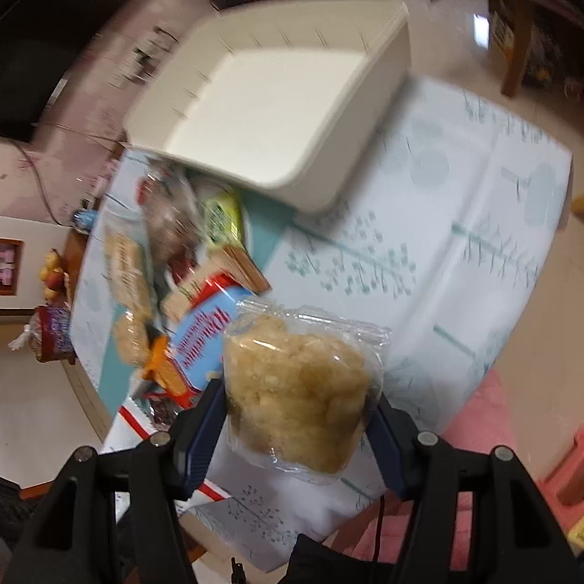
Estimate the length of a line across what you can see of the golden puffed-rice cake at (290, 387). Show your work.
True size ≈ 5.7 cm
Edge pixels: (223, 369), (368, 408)
Size in pixels = √((368 - 223)² + (408 - 369)²) = 150 px
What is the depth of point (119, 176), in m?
0.409
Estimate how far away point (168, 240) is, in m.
0.281
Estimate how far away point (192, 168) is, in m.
0.313
